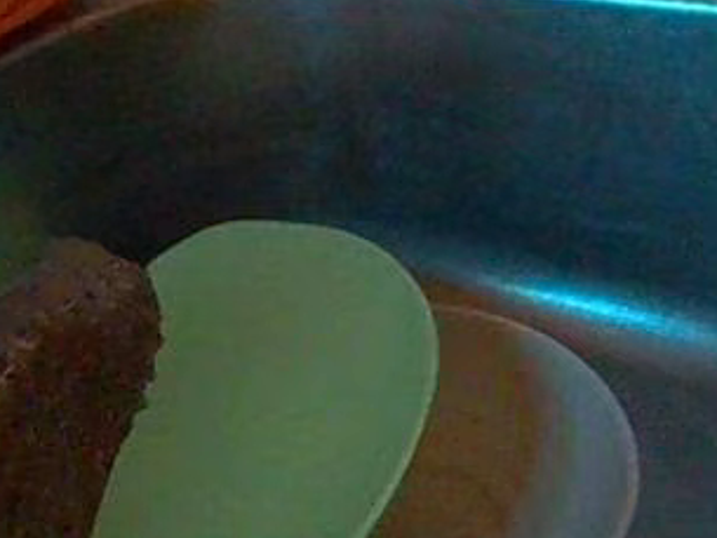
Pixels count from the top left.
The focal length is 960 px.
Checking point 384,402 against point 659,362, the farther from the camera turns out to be point 659,362.
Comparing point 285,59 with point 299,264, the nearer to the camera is point 299,264.
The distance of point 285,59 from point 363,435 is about 22.5 centimetres.
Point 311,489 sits 28.7 centimetres from the camera.
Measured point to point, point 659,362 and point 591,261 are 5.7 centimetres apart.
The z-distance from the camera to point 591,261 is 44.7 centimetres.
